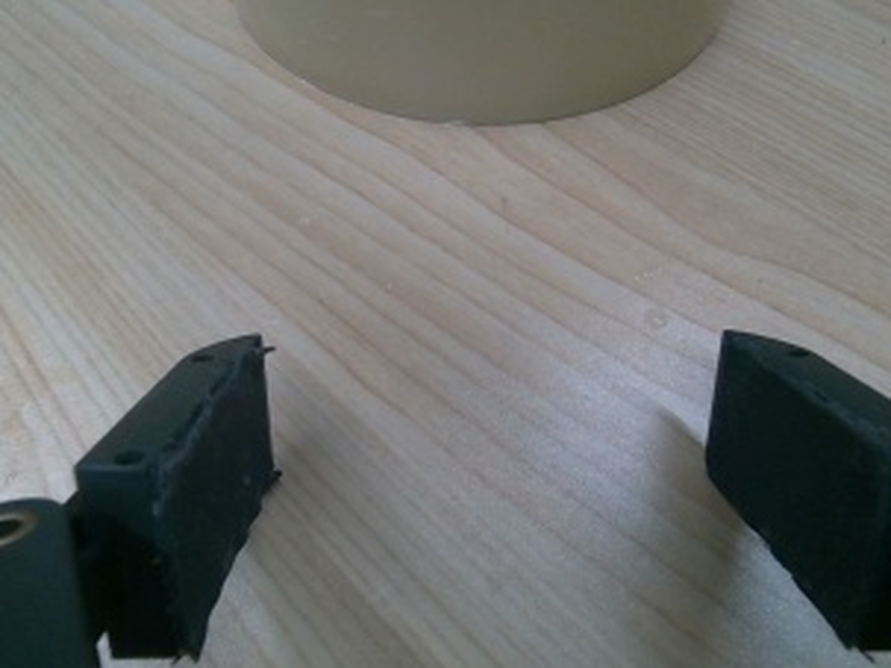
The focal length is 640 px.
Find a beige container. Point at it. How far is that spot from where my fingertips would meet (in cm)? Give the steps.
Where the fingertips would meet: at (484, 363), depth ≈ 11.2 cm
Beige container: at (471, 48), depth ≈ 12.5 cm
Forward = object depth − fingertip depth = 12.5 − 11.2 = 1.3 cm
Right of the fingertips ≈ -0.1 cm
Down from the fingertips ≈ -6.1 cm
Distance = √(forward² + right² + down²) = √(1.3² + (-0.1)² + (-6.1)²) = 6.2 cm
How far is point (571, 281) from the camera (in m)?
0.122
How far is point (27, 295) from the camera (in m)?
0.122
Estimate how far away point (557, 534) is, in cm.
9.9
